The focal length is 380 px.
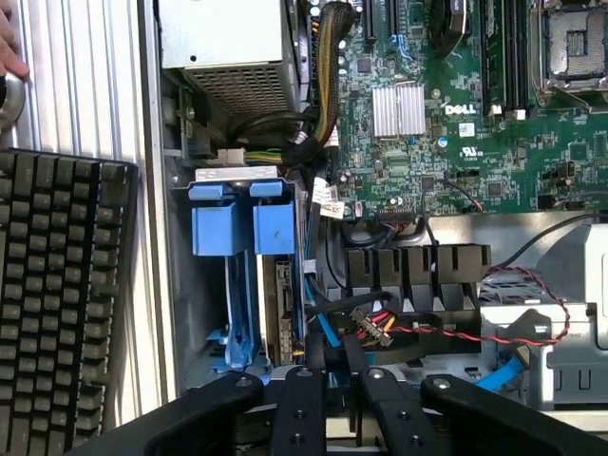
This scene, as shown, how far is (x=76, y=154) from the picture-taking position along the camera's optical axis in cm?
37.0

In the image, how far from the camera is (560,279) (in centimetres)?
27.6

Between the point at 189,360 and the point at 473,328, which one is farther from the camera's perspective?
the point at 473,328

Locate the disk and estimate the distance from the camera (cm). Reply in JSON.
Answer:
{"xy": [276, 233], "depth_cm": 20.2}

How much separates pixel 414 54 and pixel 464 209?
144 mm

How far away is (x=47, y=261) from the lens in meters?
0.34

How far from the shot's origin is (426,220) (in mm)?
314

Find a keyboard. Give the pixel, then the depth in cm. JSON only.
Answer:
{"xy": [67, 286], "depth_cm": 34.3}

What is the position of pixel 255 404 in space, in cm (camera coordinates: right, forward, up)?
(-1.3, 9.8, -4.5)

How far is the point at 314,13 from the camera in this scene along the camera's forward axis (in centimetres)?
32.2

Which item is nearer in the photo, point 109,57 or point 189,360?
point 189,360

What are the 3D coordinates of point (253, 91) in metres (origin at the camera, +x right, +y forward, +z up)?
(-0.031, 0.229, 0.086)

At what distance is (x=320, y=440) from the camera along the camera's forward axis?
0.240 ft

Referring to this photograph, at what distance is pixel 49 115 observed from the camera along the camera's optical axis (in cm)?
37.0

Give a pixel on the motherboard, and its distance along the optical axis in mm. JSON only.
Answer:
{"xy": [455, 115], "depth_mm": 329}

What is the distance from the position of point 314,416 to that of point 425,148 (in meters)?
0.29

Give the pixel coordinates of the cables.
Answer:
(429, 331)

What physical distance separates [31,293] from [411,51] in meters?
0.41

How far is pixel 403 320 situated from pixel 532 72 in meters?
0.25

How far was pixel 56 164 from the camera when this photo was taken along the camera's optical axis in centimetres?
34.1

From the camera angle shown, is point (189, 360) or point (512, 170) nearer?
point (189, 360)
